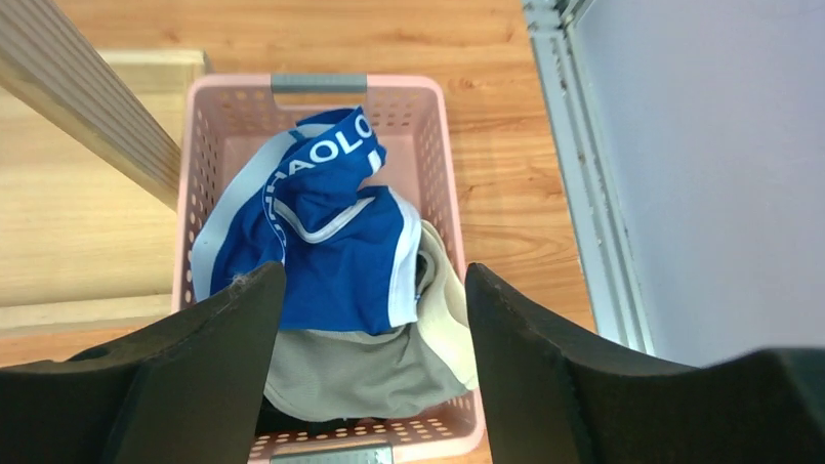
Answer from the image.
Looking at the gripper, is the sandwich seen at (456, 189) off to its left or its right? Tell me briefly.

I don't see any sandwich in this image.

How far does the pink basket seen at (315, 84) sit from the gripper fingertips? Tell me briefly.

I'd put it at 10.2 inches.

